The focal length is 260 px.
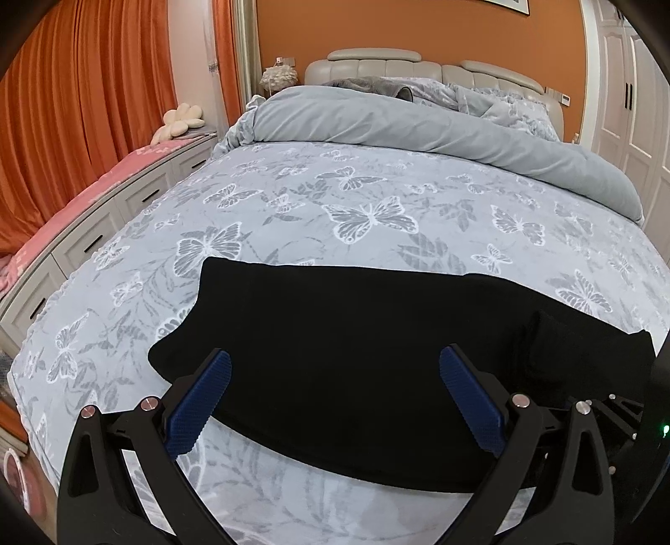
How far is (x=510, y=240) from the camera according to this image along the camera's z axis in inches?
14.35

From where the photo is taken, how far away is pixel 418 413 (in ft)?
0.583

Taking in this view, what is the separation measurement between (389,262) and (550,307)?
0.738ft

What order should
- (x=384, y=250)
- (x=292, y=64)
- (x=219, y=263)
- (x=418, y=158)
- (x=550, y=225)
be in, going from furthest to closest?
(x=292, y=64)
(x=418, y=158)
(x=550, y=225)
(x=384, y=250)
(x=219, y=263)

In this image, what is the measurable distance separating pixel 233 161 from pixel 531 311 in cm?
86.6

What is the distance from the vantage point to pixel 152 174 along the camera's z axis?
120.4 centimetres

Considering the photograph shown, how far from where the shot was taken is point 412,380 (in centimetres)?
20.0

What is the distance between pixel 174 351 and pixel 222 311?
2.76 inches

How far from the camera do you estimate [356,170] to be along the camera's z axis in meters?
0.602

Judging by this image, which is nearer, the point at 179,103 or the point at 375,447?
the point at 375,447

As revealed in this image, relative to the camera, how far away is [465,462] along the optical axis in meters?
0.140

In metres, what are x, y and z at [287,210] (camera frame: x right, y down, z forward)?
(-0.085, -0.113, 0.458)

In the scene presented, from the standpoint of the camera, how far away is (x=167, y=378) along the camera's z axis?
19.4 cm

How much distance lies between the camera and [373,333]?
0.236m

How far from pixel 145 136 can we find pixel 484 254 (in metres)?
2.411

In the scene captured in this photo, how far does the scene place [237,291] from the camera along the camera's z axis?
0.272m

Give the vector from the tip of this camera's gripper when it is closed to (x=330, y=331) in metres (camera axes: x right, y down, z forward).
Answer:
(-0.003, 0.021, 0.109)

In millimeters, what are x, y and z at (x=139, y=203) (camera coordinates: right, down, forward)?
(-1152, -406, 1176)

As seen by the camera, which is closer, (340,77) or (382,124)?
(382,124)

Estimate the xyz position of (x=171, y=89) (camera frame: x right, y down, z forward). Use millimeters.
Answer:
(-1401, -1579, 1463)

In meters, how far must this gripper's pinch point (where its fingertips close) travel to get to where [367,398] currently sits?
0.096

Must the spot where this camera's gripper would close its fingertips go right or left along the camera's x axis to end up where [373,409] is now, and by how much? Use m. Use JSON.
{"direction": "right", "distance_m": 0.032}

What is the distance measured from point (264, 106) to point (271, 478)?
43.43 inches

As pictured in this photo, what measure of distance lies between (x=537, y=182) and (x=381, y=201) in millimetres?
603

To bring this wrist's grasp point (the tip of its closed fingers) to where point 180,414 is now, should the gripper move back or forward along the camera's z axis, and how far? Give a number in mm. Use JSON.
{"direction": "back", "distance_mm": 67}

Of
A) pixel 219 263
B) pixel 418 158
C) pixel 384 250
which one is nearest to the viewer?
pixel 219 263

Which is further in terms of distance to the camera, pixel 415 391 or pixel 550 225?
pixel 550 225
